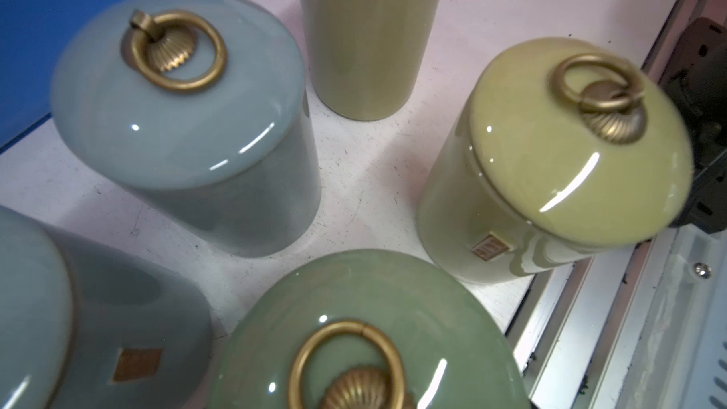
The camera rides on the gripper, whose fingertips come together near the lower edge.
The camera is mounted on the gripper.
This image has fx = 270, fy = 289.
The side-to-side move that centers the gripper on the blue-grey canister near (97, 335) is 3 in left.
